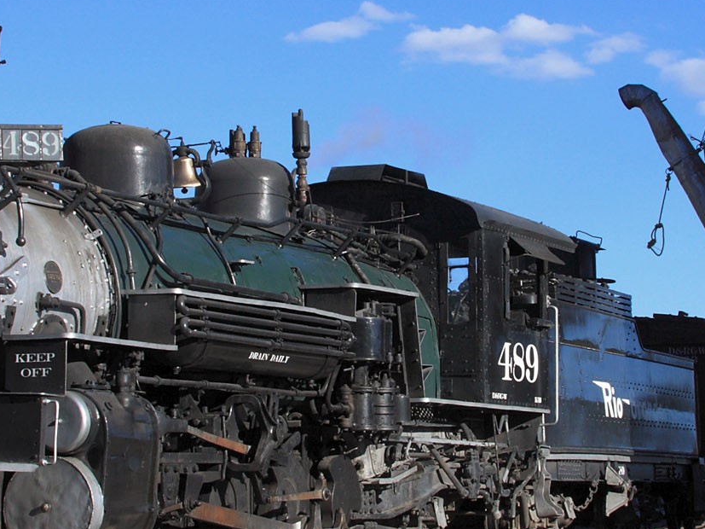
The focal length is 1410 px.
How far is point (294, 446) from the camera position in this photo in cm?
1213

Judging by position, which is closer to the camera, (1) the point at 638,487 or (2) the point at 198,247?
(2) the point at 198,247

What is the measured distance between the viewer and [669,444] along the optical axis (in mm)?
19688

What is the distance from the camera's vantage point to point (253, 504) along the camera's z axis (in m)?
11.7

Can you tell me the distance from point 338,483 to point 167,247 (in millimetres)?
2657

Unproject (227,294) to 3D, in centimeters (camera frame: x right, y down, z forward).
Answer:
(-101, 24, 1139)

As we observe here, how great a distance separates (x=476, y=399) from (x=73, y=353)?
5984 millimetres

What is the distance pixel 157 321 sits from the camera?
1031cm

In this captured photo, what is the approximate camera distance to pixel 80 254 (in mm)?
10418

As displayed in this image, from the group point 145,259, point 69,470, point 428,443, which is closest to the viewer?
point 69,470

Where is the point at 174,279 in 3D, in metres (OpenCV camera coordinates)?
(-1.39, 0.12, 11.06)

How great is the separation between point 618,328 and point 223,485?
330 inches

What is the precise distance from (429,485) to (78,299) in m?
4.97

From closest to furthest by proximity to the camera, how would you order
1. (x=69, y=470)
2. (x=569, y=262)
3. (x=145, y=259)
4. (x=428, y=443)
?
(x=69, y=470), (x=145, y=259), (x=428, y=443), (x=569, y=262)

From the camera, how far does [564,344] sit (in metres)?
16.4

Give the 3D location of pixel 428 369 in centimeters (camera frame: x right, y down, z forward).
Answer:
(75, 104, 1405)

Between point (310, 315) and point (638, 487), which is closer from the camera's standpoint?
point (310, 315)

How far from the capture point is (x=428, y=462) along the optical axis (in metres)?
14.0

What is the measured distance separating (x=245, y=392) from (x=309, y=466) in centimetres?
135

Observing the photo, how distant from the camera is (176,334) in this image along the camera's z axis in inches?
406

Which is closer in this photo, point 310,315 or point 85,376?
point 85,376

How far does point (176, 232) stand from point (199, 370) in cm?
136

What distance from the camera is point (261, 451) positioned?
11.4m
